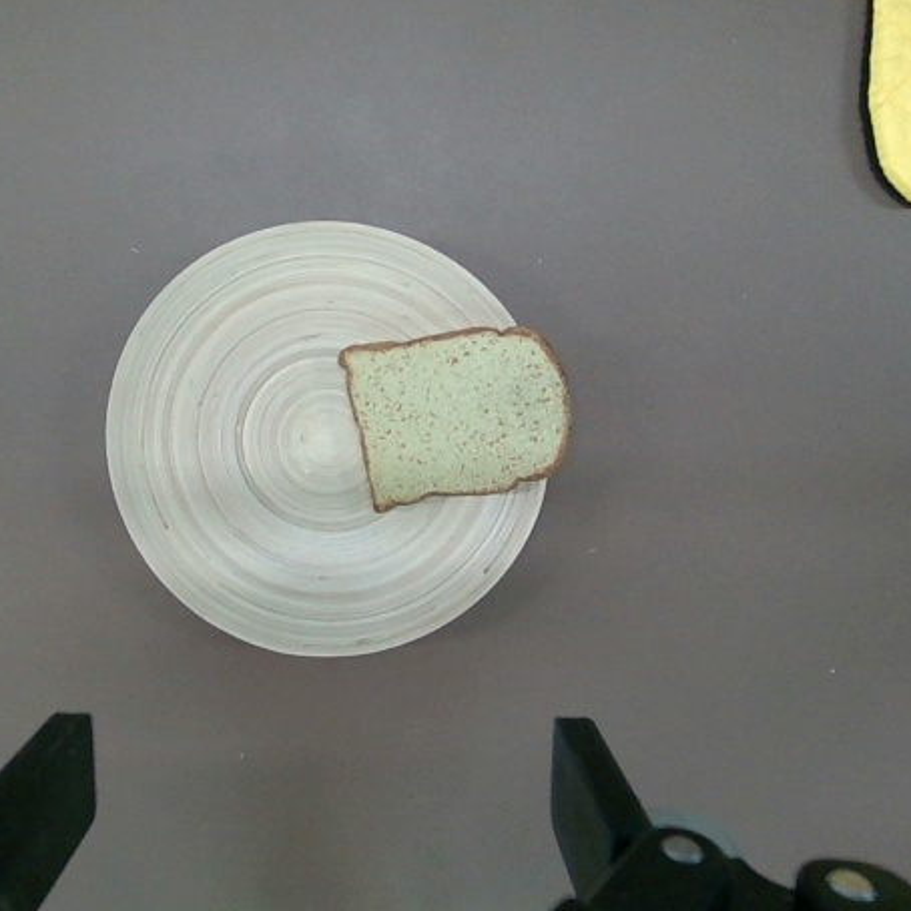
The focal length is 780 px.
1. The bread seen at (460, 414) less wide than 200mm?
yes
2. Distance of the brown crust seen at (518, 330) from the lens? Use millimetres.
The depth of the brown crust seen at (518, 330) is 488mm.
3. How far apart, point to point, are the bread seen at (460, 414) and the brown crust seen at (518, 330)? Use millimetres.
The distance from the bread seen at (460, 414) to the brown crust seen at (518, 330) is 66mm.
